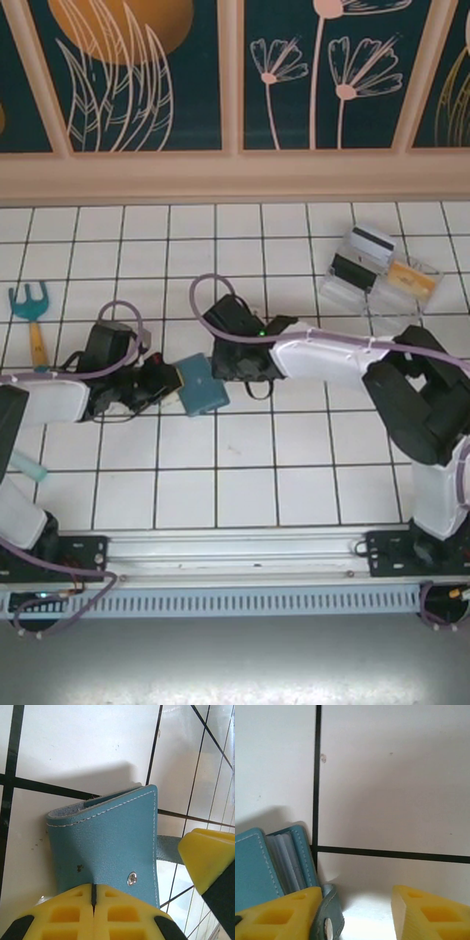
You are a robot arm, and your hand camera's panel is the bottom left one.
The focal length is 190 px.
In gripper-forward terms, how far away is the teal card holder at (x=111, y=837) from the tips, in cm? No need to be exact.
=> The teal card holder at (x=111, y=837): 1 cm.
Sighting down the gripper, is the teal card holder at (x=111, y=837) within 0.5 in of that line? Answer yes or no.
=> no
